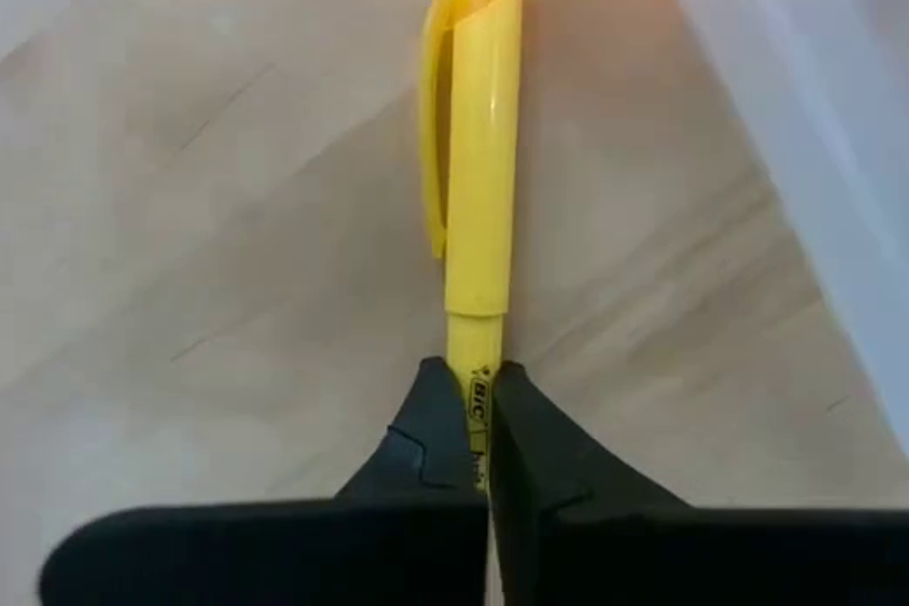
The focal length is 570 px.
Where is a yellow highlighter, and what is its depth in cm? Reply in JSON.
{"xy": [479, 202], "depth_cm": 8.7}
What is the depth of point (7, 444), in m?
0.10
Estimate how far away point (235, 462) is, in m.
0.10
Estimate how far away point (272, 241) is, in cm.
9.2
